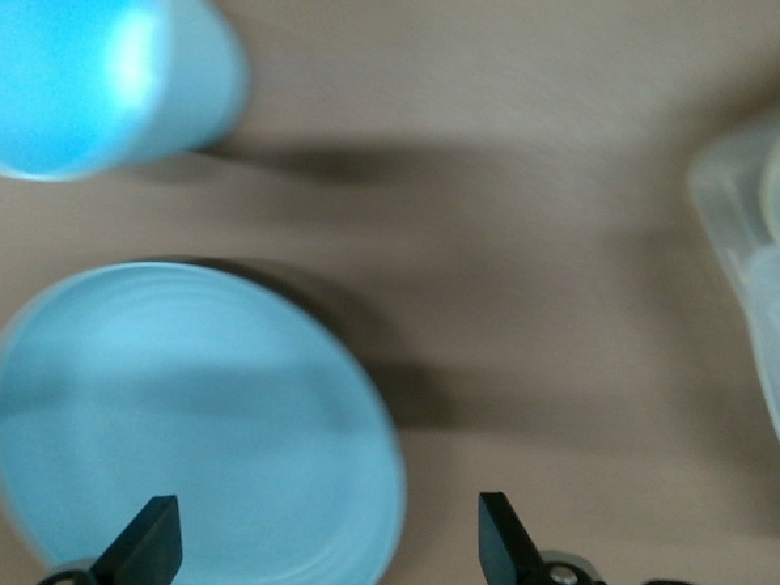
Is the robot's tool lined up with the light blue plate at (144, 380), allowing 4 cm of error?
Nope.
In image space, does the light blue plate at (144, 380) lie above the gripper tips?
Yep.
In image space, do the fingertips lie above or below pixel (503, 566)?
The fingertips appear above pixel (503, 566) in the photo.
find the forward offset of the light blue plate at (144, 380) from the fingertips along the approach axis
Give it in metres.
About 0.083 m, forward only.
